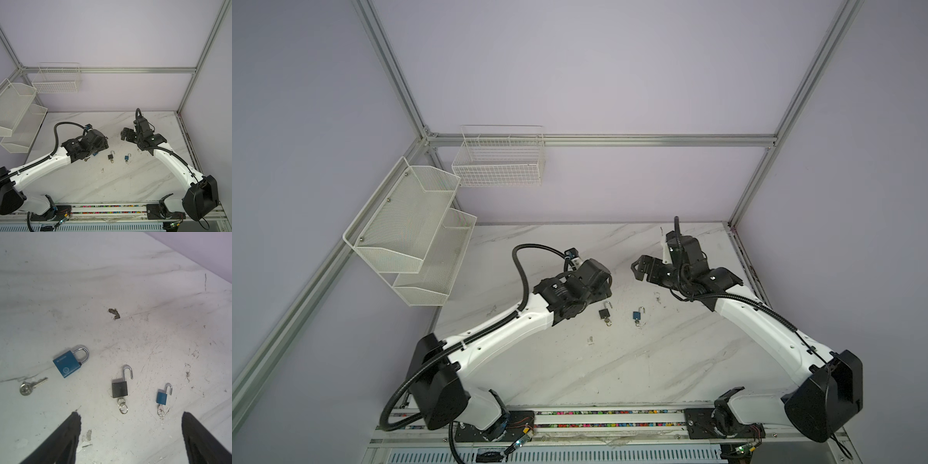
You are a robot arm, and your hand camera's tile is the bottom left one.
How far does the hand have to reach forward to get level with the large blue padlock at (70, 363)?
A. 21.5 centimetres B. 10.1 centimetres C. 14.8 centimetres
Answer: C
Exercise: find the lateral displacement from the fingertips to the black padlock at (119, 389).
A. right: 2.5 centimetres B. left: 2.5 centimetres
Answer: B
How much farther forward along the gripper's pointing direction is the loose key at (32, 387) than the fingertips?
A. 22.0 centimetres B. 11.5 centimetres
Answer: B
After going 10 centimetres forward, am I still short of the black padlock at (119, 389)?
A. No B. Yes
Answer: B
